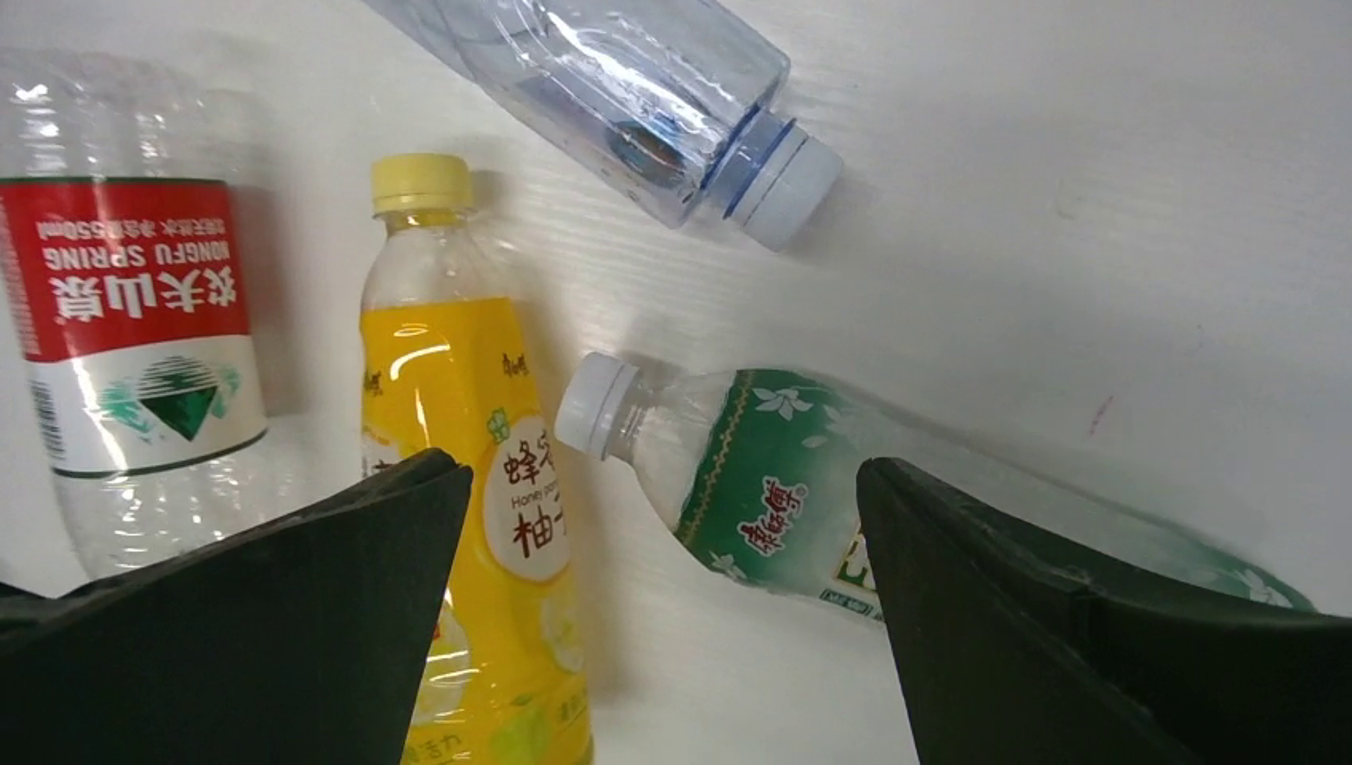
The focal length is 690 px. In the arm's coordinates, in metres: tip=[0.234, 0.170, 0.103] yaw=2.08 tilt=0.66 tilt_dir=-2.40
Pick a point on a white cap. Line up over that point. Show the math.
White cap: pixel (603, 378)
Spot straight below the gripper: (694, 399)
Offset right in the image ~ -0.026 m
Offset up in the image ~ 0.007 m
Image right, in the arm's axes = (cos(yaw), sin(yaw)) = (cos(2.08), sin(2.08)) = (-0.487, 0.873)
Image up, in the arm's axes = (-sin(yaw), cos(yaw)) = (-0.873, -0.487)
Move = offset right * image right + offset up * image up = -0.026 * (-0.487, 0.873) + 0.007 * (-0.873, -0.487) = (0.007, -0.026) m
New position = tip + move = (0.234, 0.170) + (0.007, -0.026) = (0.241, 0.144) m
Length of the move = sqrt(0.007**2 + (-0.026)**2) = 0.027 m
Lined up to begin with (within 0.02 m)? 0.027 >= 0.02, so no
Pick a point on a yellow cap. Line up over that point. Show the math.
Yellow cap: pixel (420, 182)
Spot straight below the gripper: (694, 399)
Offset right in the image ~ -0.085 m
Offset up in the image ~ 0.061 m
Image right, in the arm's axes = (cos(yaw), sin(yaw)) = (cos(2.08), sin(2.08)) = (-0.487, 0.873)
Image up, in the arm's axes = (-sin(yaw), cos(yaw)) = (-0.873, -0.487)
Move = offset right * image right + offset up * image up = -0.085 * (-0.487, 0.873) + 0.061 * (-0.873, -0.487) = (-0.012, -0.104) m
New position = tip + move = (0.234, 0.170) + (-0.012, -0.104) = (0.222, 0.066) m
Length of the move = sqrt((-0.012)**2 + (-0.104)**2) = 0.105 m
Lined up to begin with (within 0.02 m)? 0.105 >= 0.02, so no
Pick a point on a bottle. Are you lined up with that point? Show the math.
Bottle: pixel (640, 80)
Spot straight below the gripper: (694, 399)
Offset right in the image ~ -0.019 m
Offset up in the image ~ 0.089 m
Image right, in the arm's axes = (cos(yaw), sin(yaw)) = (cos(2.08), sin(2.08)) = (-0.487, 0.873)
Image up, in the arm's axes = (-sin(yaw), cos(yaw)) = (-0.873, -0.487)
Move = offset right * image right + offset up * image up = -0.019 * (-0.487, 0.873) + 0.089 * (-0.873, -0.487) = (-0.068, -0.060) m
New position = tip + move = (0.234, 0.170) + (-0.068, -0.060) = (0.166, 0.110) m
Length of the move = sqrt((-0.068)**2 + (-0.060)**2) = 0.091 m
Lined up (within 0.02 m)? 0.091 >= 0.02, so no
